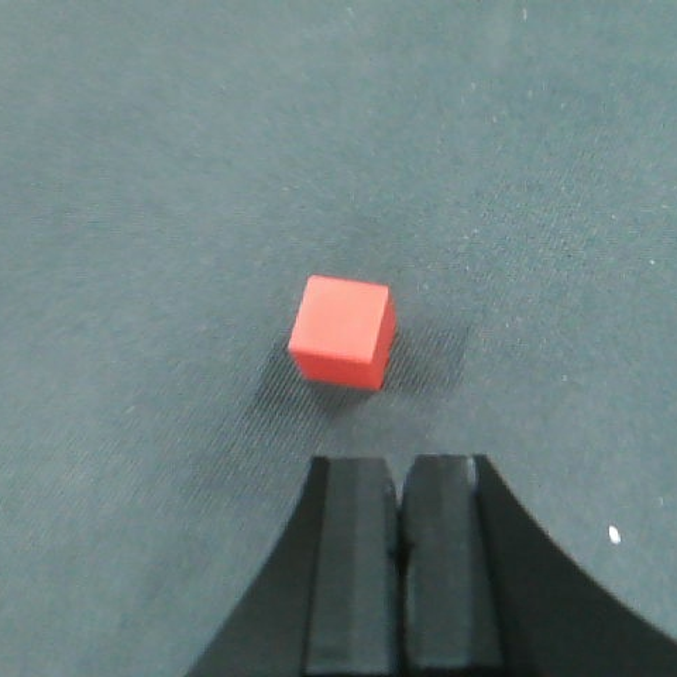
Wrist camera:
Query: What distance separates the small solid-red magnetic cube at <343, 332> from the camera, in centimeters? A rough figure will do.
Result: 29 centimeters.
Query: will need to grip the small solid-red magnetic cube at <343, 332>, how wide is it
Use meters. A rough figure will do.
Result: 0.04 meters.
